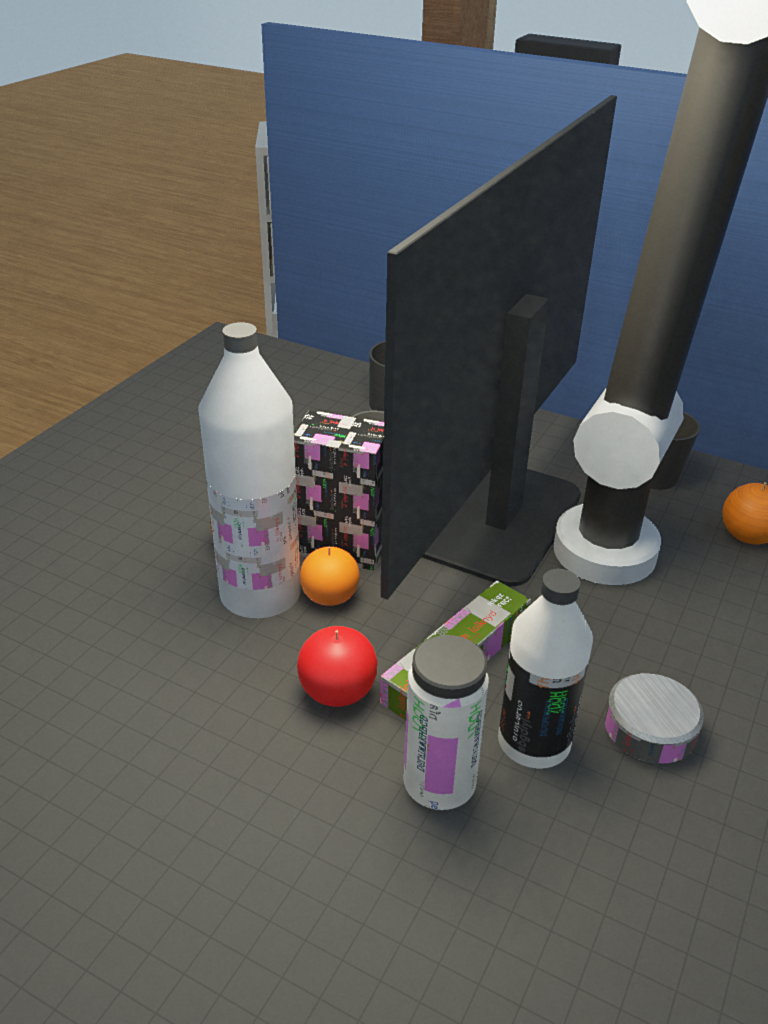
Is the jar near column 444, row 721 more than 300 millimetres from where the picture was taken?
Yes

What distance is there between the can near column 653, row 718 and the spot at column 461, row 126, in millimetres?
936

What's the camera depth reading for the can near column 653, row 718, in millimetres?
855

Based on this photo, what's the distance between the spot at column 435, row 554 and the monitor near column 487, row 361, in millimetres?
238

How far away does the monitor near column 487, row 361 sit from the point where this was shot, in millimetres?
955

